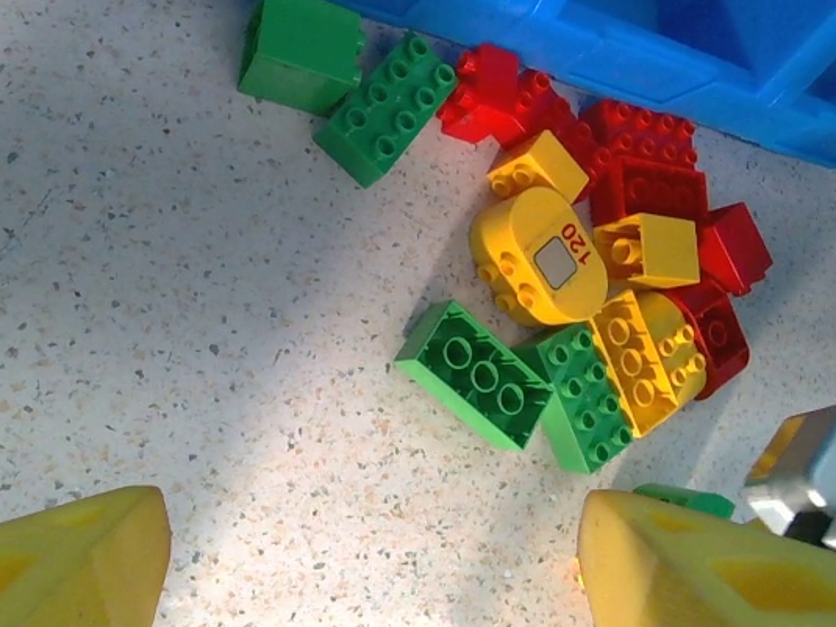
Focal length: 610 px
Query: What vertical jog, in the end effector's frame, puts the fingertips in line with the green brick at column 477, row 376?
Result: 7.5 centimeters down.
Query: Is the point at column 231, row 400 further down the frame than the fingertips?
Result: No.
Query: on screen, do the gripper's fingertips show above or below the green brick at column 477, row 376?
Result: Below.
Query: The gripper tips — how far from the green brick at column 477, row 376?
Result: About 17.4 centimeters.
